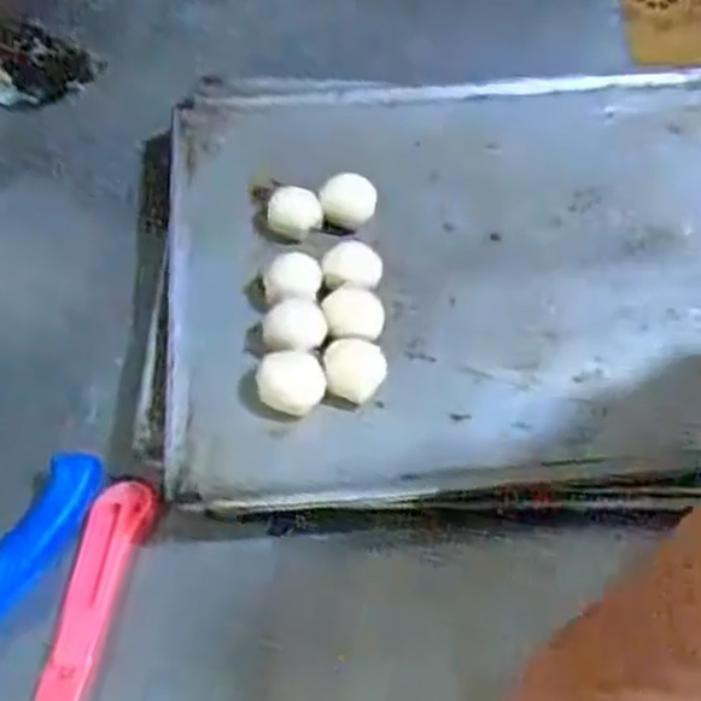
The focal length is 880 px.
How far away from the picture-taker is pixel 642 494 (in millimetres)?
510

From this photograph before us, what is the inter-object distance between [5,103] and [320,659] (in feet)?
1.614

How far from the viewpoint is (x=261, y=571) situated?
20.83 inches

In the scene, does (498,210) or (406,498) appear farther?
(498,210)

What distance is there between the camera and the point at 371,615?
1.751 ft

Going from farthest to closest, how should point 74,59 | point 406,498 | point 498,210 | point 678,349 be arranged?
point 74,59, point 498,210, point 678,349, point 406,498

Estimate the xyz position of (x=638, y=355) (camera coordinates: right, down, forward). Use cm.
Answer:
(18.3, 0.3, 54.9)

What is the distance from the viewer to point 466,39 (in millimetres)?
847

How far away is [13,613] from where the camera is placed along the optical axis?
0.495m

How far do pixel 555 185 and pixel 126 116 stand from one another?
0.356 metres

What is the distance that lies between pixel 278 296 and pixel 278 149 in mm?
142

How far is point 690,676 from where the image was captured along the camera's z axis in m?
0.350

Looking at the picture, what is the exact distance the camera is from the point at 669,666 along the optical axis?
355mm

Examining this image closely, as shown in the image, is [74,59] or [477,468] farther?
[74,59]

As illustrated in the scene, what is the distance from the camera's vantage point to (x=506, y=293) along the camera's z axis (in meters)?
0.578

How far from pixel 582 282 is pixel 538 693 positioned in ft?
0.959

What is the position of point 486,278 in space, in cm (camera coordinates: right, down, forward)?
(9.2, -4.9, 58.6)

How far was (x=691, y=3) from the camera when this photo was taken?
2.049 meters

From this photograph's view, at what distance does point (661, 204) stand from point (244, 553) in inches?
14.66

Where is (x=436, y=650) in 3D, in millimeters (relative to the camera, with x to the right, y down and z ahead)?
(52, 183, 531)

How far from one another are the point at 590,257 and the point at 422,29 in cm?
35.6

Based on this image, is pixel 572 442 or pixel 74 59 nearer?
pixel 572 442

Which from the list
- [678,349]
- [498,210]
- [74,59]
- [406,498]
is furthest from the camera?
[74,59]
